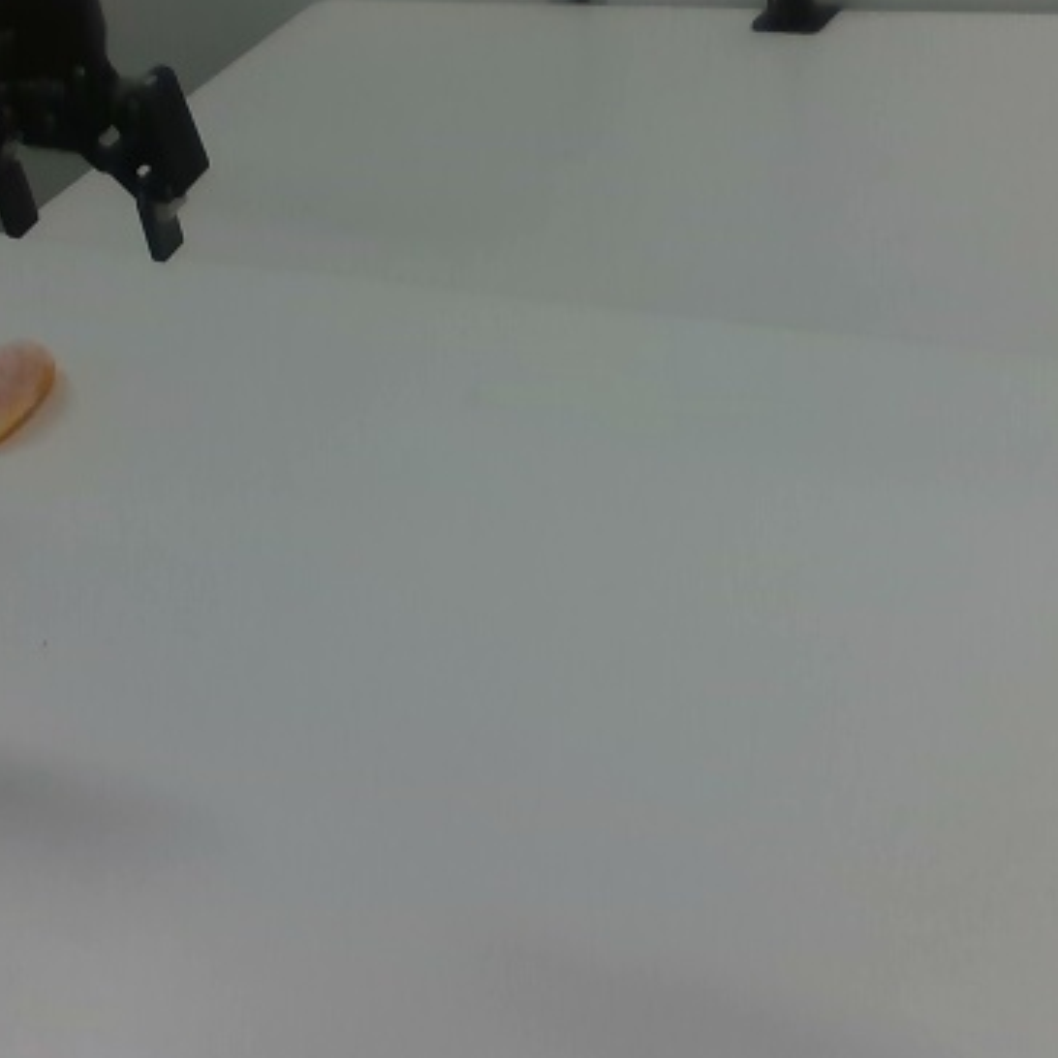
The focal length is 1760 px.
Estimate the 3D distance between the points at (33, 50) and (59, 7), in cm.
2.4
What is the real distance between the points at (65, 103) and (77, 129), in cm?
1.4
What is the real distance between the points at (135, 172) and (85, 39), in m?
0.070
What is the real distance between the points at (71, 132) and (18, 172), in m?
0.086
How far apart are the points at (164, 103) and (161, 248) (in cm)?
8.4
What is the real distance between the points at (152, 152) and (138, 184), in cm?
2.5
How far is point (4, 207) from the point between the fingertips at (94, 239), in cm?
5.0
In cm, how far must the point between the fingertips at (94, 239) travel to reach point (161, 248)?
5.1
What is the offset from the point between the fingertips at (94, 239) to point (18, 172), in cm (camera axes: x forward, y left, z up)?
0.3, 4.0, 3.5
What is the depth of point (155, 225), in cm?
88.8
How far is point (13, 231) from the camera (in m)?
0.935
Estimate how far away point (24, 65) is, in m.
0.821
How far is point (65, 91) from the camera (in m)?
0.850
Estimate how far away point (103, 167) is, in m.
0.864
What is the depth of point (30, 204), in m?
0.944
